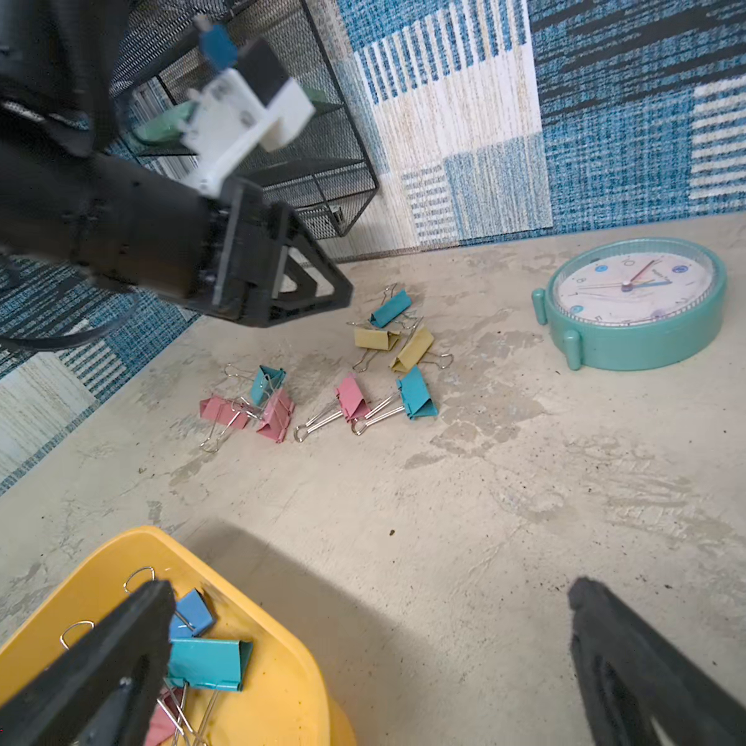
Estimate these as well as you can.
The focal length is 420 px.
Q: Is the teal clip near (209,664) at a larger or smaller distance from the camera than the pink clip near (280,408)? Say farther or closer.
A: closer
Q: quick one: does the teal clip near (209,664) move right or left to get to the round teal clock?
A: right
Q: To put the pink clip near (280,408) where the round teal clock is, should it go right or left in the photo?
A: right
Q: In image coordinates, must the teal clip near (209,664) move up or down to reach the round teal clock?
A: up
